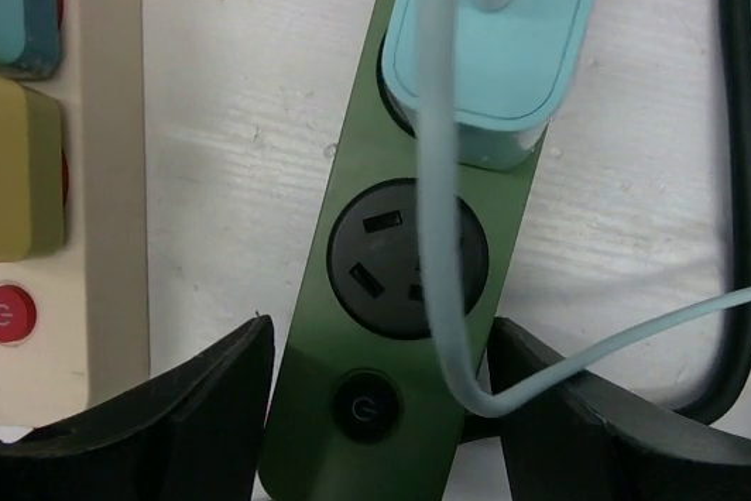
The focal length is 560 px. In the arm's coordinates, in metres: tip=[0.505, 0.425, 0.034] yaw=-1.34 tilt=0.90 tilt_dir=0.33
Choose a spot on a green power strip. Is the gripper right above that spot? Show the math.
Green power strip: at (366, 418)
Where the gripper would land: (380, 331)
Gap right in the image: about 0.000 m
Gap up in the image: about -0.017 m
Image right, in the arm's axes = (cos(yaw), sin(yaw)) = (cos(-1.34), sin(-1.34)) = (0.229, -0.973)
Image up, in the arm's axes = (-sin(yaw), cos(yaw)) = (0.973, 0.229)
Move = gap right * image right + gap up * image up = 0.000 * (0.229, -0.973) + (-0.017) * (0.973, 0.229) = (-0.017, -0.004) m
Goal = tip + move = (0.505, 0.425) + (-0.017, -0.004) = (0.488, 0.421) m
Distance to move = sqrt((-0.017)^2 + (-0.004)^2) = 0.017 m
Lined up (within 0.02 m)? 0.017 < 0.02, so yes
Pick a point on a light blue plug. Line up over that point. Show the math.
Light blue plug: at (517, 51)
Where the gripper would land: (380, 331)
Gap right in the image: about 0.030 m
Gap up in the image: about 0.050 m
Image right, in the arm's axes = (cos(yaw), sin(yaw)) = (cos(-1.34), sin(-1.34)) = (0.229, -0.973)
Image up, in the arm's axes = (-sin(yaw), cos(yaw)) = (0.973, 0.229)
Move = gap right * image right + gap up * image up = 0.030 * (0.229, -0.973) + 0.050 * (0.973, 0.229) = (0.056, -0.018) m
Goal = tip + move = (0.505, 0.425) + (0.056, -0.018) = (0.561, 0.407) m
Distance to move = sqrt(0.056^2 + (-0.018)^2) = 0.059 m
Lined up before the move (within 0.02 m)? 0.059 >= 0.02, so no
